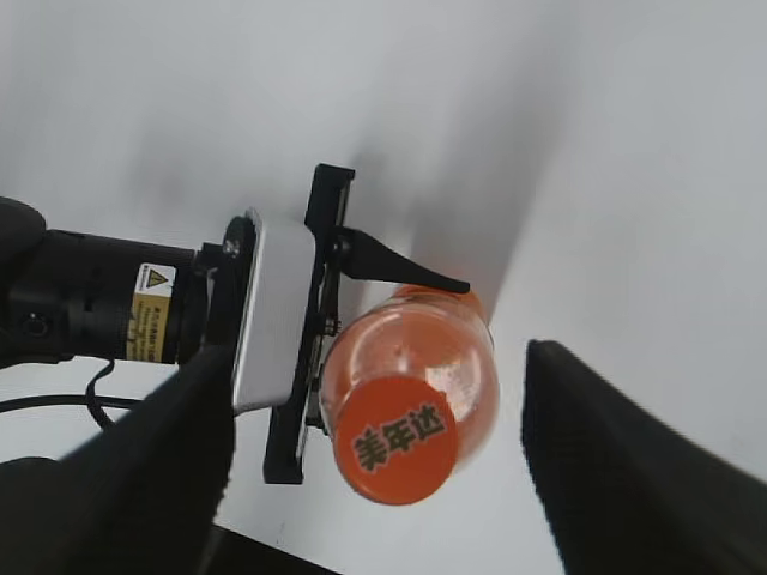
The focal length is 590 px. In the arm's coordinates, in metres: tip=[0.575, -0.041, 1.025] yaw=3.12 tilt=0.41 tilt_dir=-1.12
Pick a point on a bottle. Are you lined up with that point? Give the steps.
Bottle: pixel (409, 392)
Where the gripper would land: (416, 331)
Gap right in the image ≈ 0.004 m
Gap up in the image ≈ -0.007 m
Image right, in the arm's axes = (cos(yaw), sin(yaw)) = (cos(3.12), sin(3.12)) = (-1.000, 0.022)
Image up, in the arm's axes = (-sin(yaw), cos(yaw)) = (-0.022, -1.000)
Move = gap right × image right + gap up × image up = 0.004 × (-1.000, 0.022) + (-0.007) × (-0.022, -1.000) = (-0.004, 0.007) m
New position = tip + move = (0.575, -0.041) + (-0.004, 0.007) = (0.571, -0.034) m
Length of the move = √((-0.004)² + 0.007²) = 0.008 m
Lined up (within 0.02 m)? 0.008 < 0.02, so yes
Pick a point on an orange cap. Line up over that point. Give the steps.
Orange cap: pixel (396, 437)
Where the gripper would land: (416, 331)
Gap right in the image ≈ 0.001 m
Gap up in the image ≈ -0.017 m
Image right, in the arm's axes = (cos(yaw), sin(yaw)) = (cos(3.12), sin(3.12)) = (-1.000, 0.022)
Image up, in the arm's axes = (-sin(yaw), cos(yaw)) = (-0.022, -1.000)
Move = gap right × image right + gap up × image up = 0.001 × (-1.000, 0.022) + (-0.017) × (-0.022, -1.000) = (-0.001, 0.017) m
New position = tip + move = (0.575, -0.041) + (-0.001, 0.017) = (0.574, -0.024) m
Length of the move = √((-0.001)² + 0.017²) = 0.017 m
Lined up before moving (within 0.02 m)? 0.017 < 0.02, so yes
